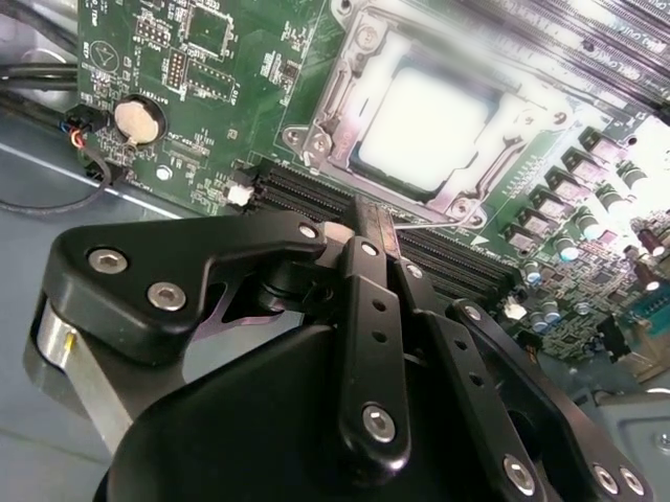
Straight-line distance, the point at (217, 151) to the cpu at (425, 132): 95mm.
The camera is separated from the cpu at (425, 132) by 166mm.
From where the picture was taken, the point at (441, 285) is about 224mm away.
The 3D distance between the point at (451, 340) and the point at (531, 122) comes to 111mm.
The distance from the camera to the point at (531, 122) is 161mm.
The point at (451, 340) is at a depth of 92mm.
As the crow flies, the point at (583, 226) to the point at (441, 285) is 73mm.
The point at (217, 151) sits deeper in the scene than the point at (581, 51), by 47mm.
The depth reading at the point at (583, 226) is 186mm.
